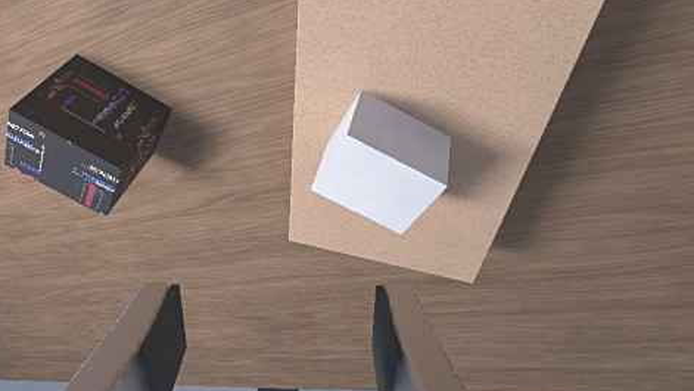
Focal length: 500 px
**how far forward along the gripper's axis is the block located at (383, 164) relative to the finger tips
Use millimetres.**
136 mm forward.

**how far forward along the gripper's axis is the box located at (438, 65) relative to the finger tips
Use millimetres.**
161 mm forward.

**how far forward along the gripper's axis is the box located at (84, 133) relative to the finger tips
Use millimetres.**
228 mm forward.

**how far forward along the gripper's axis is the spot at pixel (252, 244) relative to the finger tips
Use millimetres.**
325 mm forward.

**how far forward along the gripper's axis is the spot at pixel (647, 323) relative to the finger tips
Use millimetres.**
242 mm forward.

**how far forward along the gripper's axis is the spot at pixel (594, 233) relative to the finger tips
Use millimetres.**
229 mm forward.

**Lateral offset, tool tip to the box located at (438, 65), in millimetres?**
Roughly 78 mm to the right for the box located at (438, 65).

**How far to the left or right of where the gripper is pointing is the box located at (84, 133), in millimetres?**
157 mm to the left.

